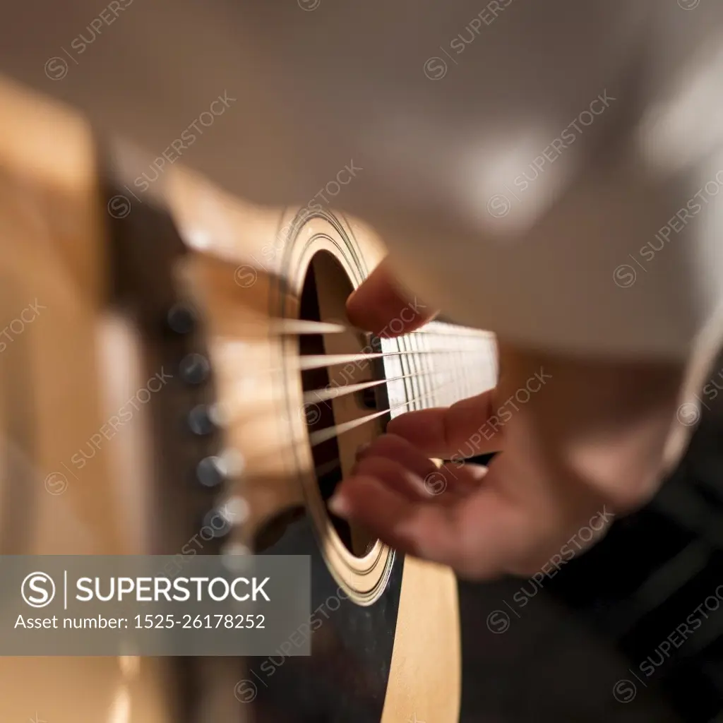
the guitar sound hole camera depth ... 12.7 in
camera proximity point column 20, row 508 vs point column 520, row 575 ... point column 20, row 508
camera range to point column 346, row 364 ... 12.7 in
